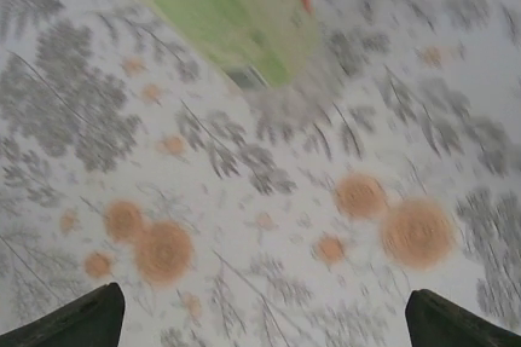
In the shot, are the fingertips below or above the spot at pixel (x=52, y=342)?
above
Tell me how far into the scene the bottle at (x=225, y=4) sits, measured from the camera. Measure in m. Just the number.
0.174
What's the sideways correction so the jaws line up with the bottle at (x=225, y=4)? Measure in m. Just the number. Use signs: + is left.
+0.015
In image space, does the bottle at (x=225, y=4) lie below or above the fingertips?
above
